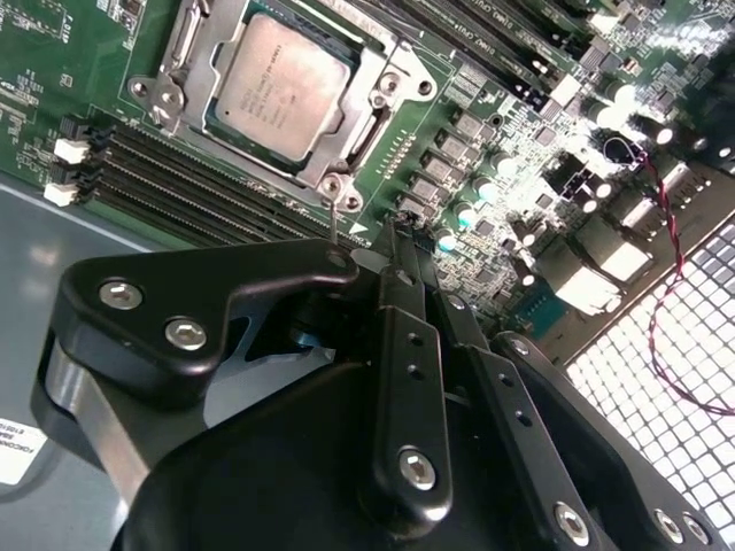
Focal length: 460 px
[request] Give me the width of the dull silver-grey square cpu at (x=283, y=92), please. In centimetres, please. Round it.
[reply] 4
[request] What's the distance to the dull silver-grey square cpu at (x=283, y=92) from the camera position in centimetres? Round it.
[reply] 17
